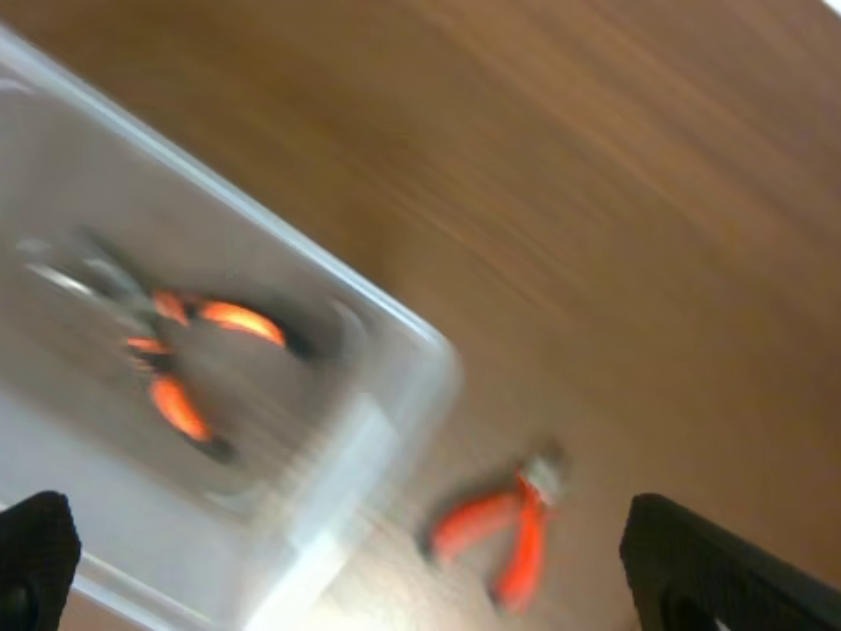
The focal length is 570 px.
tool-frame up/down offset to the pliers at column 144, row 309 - down 6.7 cm
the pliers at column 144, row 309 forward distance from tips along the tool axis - 23.6 cm
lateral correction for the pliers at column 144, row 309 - left
